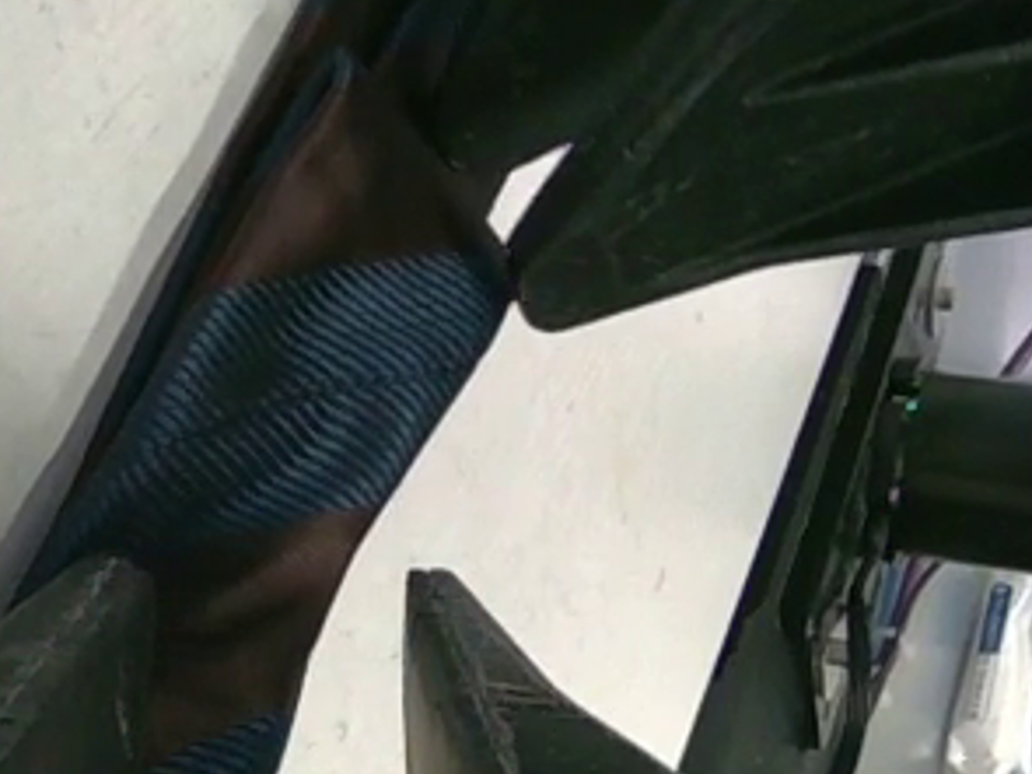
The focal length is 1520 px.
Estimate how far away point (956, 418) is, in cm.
47.9
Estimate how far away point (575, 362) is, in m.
0.271
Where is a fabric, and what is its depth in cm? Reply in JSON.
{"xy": [334, 299], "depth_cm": 16.6}
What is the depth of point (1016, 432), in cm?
47.0
